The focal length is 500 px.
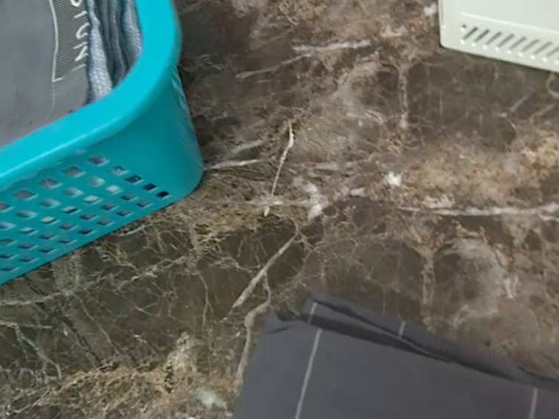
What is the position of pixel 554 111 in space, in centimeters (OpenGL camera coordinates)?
(14.4, 4.8, -24.0)

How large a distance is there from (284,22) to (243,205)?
11.8 centimetres

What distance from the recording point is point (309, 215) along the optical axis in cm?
26.5

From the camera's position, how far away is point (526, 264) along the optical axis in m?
0.22

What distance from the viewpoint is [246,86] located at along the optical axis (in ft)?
1.02

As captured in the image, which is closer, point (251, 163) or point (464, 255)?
point (464, 255)

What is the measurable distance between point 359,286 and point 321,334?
28mm

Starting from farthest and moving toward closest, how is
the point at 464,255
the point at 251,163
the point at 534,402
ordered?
the point at 251,163 → the point at 464,255 → the point at 534,402

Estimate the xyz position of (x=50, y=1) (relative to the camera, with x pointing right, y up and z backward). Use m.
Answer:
(-0.119, 0.105, -0.302)

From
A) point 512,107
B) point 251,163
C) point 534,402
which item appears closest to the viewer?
point 534,402

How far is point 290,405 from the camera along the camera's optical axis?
225 millimetres

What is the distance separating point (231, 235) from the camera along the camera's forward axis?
10.82 inches

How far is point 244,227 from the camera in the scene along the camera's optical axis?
0.28 m

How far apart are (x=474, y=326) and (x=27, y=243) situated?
0.707ft

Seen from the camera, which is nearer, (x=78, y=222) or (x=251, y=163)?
(x=78, y=222)

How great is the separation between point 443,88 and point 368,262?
3.99 inches

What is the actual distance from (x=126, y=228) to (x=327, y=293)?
0.397 feet

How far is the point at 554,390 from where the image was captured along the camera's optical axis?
0.639 ft

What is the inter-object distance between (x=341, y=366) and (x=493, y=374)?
0.07 m

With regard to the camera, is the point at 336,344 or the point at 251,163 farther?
the point at 251,163

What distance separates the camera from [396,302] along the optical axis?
9.13 inches

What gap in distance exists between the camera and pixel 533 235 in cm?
22.1

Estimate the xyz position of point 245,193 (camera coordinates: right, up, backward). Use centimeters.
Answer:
(-1.5, 0.8, -28.2)
